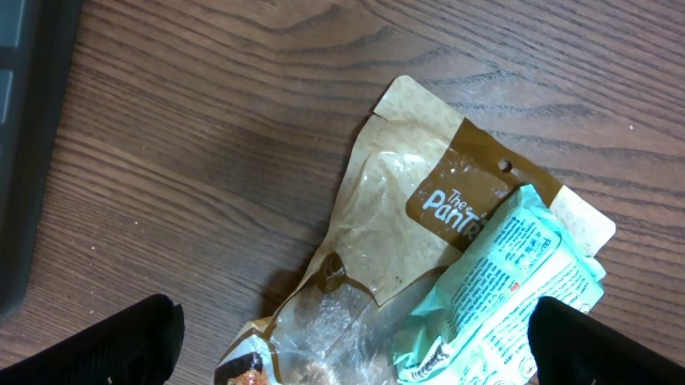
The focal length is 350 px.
the teal packet at (x=460, y=343) horizontal side vs hand ... Right
gripper advance to level with the teal packet at (x=460, y=343) ... 5 cm
Image-frame vertical shift to point the fingers at the teal packet at (x=460, y=343) ... Down
